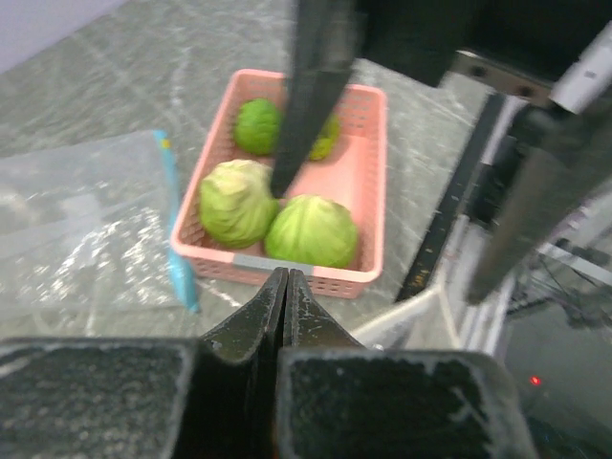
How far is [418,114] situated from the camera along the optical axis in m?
0.619

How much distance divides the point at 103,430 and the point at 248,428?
3.6 cm

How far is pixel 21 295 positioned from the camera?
1.339 feet

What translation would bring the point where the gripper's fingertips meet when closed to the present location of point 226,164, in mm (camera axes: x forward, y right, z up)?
(253, -86, 91)

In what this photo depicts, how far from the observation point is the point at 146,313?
0.409 metres

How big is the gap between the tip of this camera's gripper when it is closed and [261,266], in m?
0.215

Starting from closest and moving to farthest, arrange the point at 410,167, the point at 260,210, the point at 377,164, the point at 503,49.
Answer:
1. the point at 503,49
2. the point at 260,210
3. the point at 377,164
4. the point at 410,167

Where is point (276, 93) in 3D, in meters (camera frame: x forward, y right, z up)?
(0.525, -0.040, 0.195)

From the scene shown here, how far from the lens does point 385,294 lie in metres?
0.442

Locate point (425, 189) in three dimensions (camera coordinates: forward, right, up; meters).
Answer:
(0.533, 0.171, 0.060)

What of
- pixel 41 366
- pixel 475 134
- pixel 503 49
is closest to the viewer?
pixel 41 366

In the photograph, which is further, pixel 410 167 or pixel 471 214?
pixel 410 167

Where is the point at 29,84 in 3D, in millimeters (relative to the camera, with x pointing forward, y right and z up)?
(588, -439, 234)

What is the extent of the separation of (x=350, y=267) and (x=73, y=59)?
1.943 ft

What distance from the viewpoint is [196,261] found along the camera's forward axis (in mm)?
386

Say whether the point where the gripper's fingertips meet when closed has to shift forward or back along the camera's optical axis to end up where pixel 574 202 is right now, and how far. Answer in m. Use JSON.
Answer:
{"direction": "back", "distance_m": 0.046}

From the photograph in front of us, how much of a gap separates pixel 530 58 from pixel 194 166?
1.485 feet

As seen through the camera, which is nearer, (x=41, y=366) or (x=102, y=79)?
(x=41, y=366)

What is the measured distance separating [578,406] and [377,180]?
0.715 meters

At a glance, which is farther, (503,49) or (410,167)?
(410,167)

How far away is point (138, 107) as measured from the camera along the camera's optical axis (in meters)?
0.580

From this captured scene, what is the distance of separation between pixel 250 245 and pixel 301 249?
2.61 inches

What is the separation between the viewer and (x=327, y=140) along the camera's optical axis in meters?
0.505

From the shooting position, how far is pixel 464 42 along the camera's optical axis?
0.135 meters

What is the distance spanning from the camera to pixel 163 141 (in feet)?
1.706

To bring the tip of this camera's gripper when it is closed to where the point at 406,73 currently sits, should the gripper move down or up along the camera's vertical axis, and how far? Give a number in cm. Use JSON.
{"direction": "up", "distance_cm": 8.7}

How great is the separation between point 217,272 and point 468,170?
1.311ft
